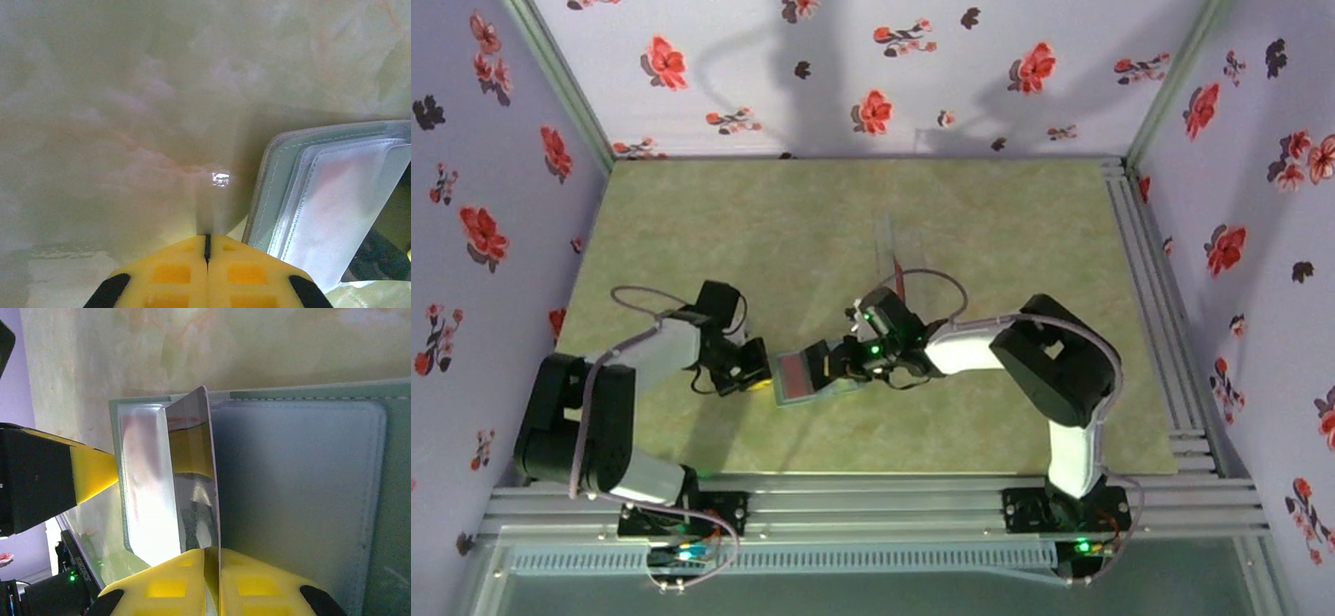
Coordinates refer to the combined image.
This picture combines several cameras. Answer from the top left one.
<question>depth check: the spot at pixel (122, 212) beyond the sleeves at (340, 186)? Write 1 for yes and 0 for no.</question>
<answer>0</answer>
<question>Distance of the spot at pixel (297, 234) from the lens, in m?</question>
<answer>Estimated at 0.097 m.</answer>
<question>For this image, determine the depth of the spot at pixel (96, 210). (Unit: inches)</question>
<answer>Approximately 2.8 in.</answer>
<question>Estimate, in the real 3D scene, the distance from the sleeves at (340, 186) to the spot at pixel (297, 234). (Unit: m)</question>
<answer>It's about 0.024 m.</answer>
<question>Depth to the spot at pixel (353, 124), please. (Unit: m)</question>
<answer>Close to 0.093 m.</answer>
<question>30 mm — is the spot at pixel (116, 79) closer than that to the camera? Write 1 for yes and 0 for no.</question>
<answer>0</answer>
